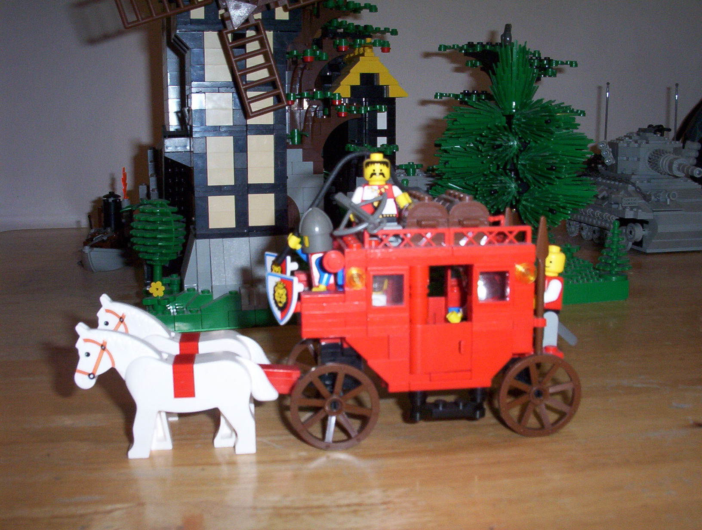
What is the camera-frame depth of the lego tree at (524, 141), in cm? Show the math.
Opposite edges: (525, 44), (525, 223)
Real size across the line of sight ≈ 12.5 cm
Size in the image = 223 - 44 = 179 px
Focal length ≈ 790 px
Distance = focal length × real size / size in the image = 790 × 12.5 / 179 = 55.2 cm
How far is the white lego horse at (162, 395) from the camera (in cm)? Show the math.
Opposite edges: (78, 359), (276, 398)
Real size across the line of sight ≈ 7.4 cm
Size in the image = √((276 - 78)² + (398 - 359)²) = 202 px
Distance = focal length × real size / size in the image = 790 × 7.4 / 202 = 28.9 cm
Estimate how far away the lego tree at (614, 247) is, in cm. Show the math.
Opposite edges: (618, 221), (597, 270)
Real size across the line of sight ≈ 3.7 cm
Size in the image = √((618 - 597)² + (270 - 221)²) = 53 px
Distance = focal length × real size / size in the image = 790 × 3.7 / 53 = 55.2 cm
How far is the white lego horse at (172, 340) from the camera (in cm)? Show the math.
Opposite edges: (97, 313), (270, 363)
Real size across the line of sight ≈ 7.3 cm
Size in the image = √((270 - 97)² + (363 - 313)²) = 180 px
Distance = focal length × real size / size in the image = 790 × 7.3 / 180 = 32.0 cm
